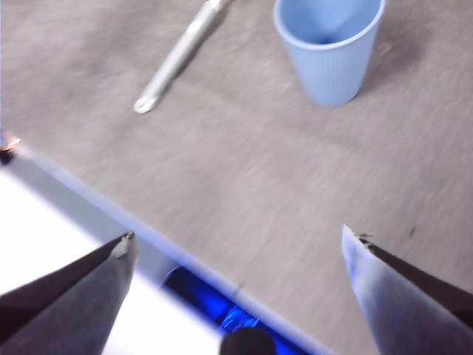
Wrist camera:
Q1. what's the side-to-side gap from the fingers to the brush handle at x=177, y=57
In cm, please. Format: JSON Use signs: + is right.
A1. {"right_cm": -7.9}

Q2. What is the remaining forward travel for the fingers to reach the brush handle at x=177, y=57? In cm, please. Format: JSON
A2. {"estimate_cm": 32.2}

